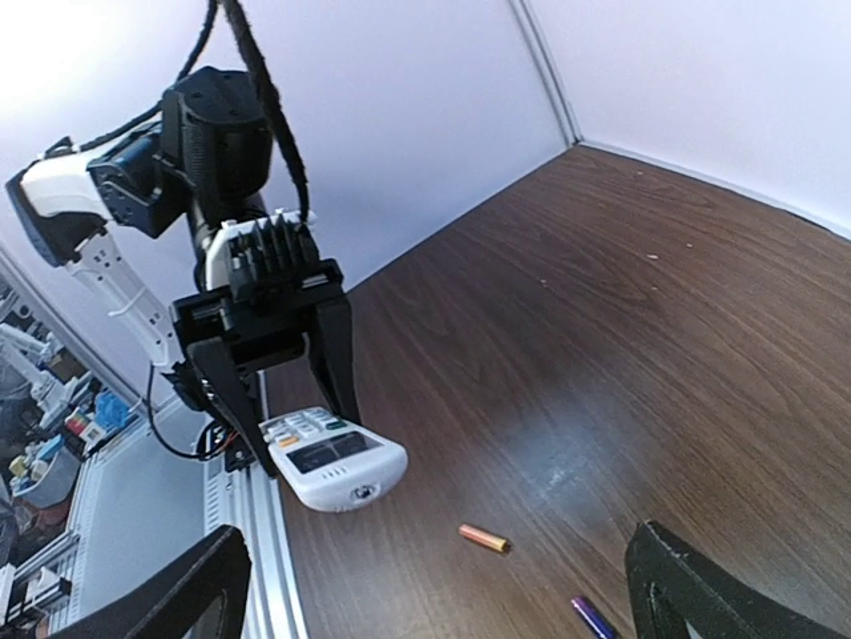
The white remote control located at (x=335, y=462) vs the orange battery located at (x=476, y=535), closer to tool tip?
The white remote control
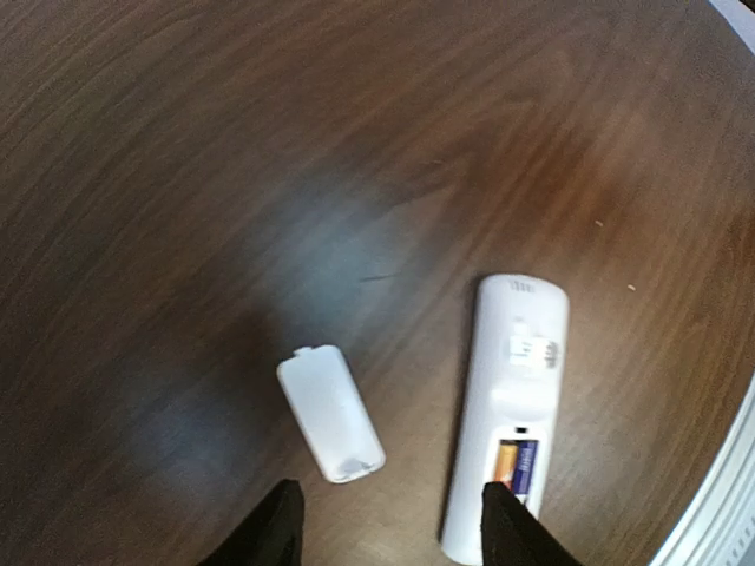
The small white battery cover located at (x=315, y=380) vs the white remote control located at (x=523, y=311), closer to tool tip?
The small white battery cover
